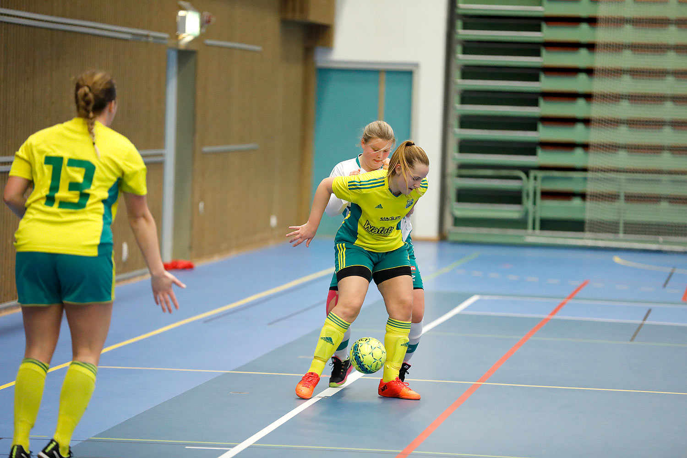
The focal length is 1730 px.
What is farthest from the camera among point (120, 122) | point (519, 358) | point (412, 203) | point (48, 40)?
point (120, 122)

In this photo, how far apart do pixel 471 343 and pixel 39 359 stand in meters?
6.84

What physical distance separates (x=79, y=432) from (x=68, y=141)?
2181 mm

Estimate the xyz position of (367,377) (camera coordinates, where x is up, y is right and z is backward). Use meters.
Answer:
(-0.96, 0.15, -11.20)

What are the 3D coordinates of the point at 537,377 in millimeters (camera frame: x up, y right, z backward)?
(-975, 1277, -11398)

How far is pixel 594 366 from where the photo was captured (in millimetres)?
12148

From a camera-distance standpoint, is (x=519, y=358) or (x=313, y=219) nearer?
(x=313, y=219)

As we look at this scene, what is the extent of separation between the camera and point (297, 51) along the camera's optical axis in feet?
94.4

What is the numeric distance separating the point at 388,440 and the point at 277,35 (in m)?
18.7

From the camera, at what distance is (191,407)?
9625 millimetres

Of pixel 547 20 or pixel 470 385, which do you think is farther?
pixel 547 20

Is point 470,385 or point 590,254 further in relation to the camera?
point 590,254

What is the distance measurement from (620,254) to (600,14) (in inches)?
170

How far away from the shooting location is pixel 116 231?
60.4 ft

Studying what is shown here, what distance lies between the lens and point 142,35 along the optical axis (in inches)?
749

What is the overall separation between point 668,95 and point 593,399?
745 inches

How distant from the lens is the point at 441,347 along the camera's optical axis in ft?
43.2

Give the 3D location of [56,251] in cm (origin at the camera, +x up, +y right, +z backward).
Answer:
(-9, -113, -678)

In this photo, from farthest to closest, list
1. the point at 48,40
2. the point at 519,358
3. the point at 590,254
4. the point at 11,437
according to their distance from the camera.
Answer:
the point at 590,254
the point at 48,40
the point at 519,358
the point at 11,437

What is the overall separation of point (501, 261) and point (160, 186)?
617cm

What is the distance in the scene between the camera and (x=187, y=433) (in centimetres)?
859

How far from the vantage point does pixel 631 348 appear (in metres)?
13.5

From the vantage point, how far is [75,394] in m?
6.98
